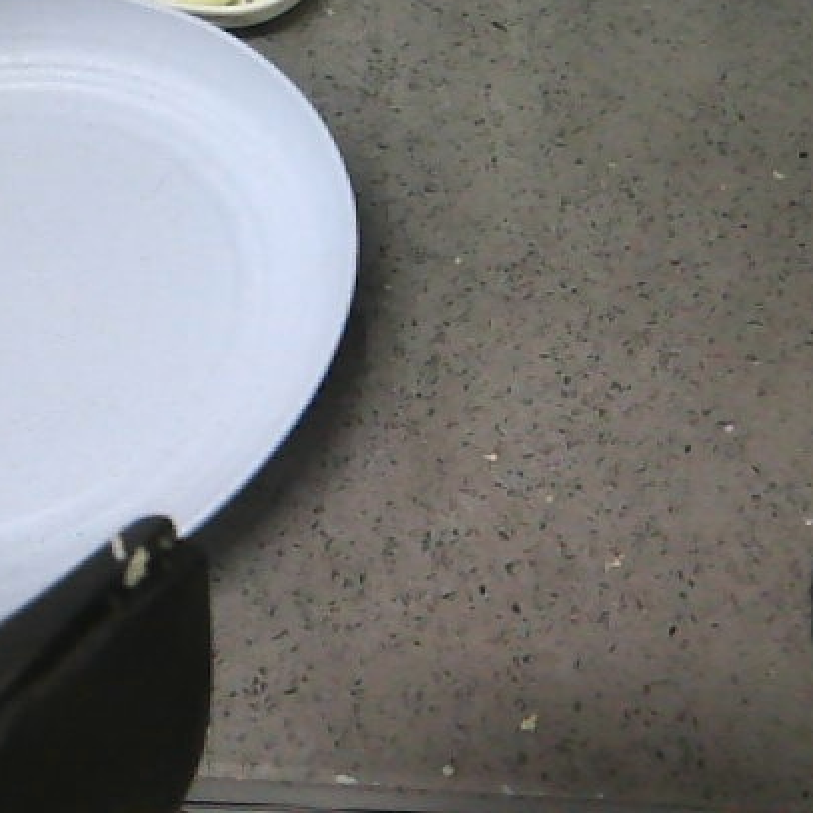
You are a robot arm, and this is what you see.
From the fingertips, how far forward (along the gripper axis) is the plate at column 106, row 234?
Still 0.21 m.
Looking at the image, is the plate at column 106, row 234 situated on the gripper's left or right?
left
